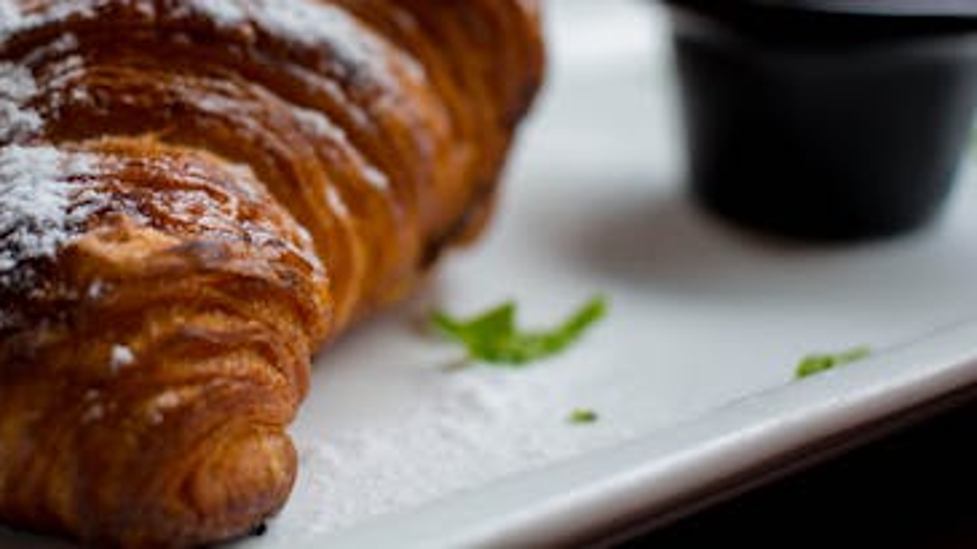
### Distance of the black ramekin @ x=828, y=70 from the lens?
388 mm

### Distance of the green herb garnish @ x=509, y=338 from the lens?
342 mm

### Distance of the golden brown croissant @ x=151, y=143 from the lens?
308 mm

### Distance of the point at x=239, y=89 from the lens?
319 mm

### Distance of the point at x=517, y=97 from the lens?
364 mm

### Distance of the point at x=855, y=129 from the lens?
393 mm

